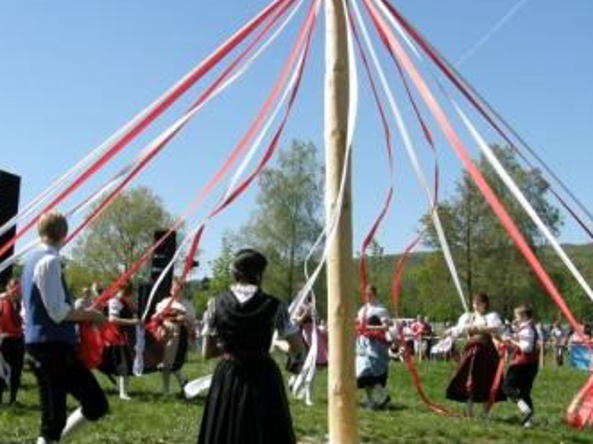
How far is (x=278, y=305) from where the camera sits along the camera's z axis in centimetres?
510

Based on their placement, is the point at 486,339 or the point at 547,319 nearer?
the point at 486,339

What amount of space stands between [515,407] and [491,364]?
207cm

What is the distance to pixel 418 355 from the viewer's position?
24.3 meters

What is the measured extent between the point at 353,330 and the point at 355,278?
41 centimetres

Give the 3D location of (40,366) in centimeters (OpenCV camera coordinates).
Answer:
(-161, 91, 559)

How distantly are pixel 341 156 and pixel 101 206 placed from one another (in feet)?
6.30

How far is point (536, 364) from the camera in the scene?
1029 centimetres

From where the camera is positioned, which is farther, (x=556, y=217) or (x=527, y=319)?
(x=556, y=217)

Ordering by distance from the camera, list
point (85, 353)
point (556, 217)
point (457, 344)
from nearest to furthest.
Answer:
1. point (85, 353)
2. point (457, 344)
3. point (556, 217)

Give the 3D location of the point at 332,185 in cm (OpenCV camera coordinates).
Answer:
(28, -28, 694)

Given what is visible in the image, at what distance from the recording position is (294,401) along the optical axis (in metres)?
11.4

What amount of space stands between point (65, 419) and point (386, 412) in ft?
18.3

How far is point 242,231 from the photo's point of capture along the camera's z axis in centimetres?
4855

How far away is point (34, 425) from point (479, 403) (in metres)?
5.77

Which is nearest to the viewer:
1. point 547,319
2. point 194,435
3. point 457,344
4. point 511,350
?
point 194,435

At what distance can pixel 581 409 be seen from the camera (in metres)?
5.64

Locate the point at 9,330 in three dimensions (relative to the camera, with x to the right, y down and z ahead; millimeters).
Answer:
(-3484, 1320, 10857)

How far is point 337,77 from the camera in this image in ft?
23.2

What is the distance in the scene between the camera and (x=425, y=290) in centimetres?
4511

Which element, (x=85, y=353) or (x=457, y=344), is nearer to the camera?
(x=85, y=353)

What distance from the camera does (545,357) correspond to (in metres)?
30.5

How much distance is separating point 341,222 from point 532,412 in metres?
4.92
